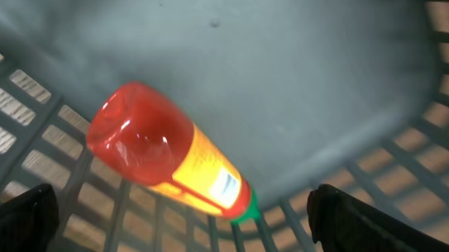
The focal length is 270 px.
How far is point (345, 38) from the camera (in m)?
0.198
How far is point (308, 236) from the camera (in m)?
0.229
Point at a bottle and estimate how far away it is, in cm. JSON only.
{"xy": [148, 141], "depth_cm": 16.5}
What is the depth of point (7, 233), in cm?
7.0
